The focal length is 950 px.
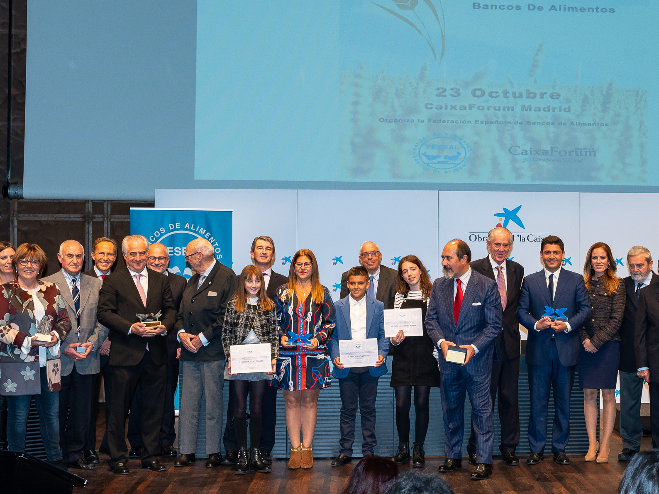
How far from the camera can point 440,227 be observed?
25.5 feet

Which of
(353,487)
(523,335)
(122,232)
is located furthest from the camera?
(122,232)

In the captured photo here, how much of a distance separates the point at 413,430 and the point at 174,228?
2.56m

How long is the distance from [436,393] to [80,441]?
2231mm

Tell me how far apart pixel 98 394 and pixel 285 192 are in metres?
2.24

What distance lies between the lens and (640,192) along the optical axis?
752 centimetres

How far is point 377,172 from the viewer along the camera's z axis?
7.56m

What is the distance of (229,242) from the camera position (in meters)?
7.66

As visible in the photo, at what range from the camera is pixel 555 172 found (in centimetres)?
740

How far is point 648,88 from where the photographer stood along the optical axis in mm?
7351

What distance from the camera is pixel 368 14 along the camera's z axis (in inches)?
300

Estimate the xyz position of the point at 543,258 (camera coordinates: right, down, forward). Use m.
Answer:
(1.32, 0.07, 5.78)

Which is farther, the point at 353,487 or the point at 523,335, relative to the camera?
the point at 523,335

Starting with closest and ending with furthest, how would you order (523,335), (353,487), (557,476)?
(353,487), (557,476), (523,335)

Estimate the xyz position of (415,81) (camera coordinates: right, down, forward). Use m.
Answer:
(0.69, -1.30, 7.54)

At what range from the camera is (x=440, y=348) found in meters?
5.68

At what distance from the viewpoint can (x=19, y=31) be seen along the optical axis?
9.11 meters

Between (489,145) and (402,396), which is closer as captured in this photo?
(402,396)

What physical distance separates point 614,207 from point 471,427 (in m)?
2.62

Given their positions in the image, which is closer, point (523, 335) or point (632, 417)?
point (632, 417)

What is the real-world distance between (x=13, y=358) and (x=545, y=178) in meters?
4.04

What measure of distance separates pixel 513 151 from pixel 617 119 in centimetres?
88

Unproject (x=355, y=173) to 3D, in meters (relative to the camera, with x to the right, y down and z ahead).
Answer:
(0.22, -0.58, 7.58)
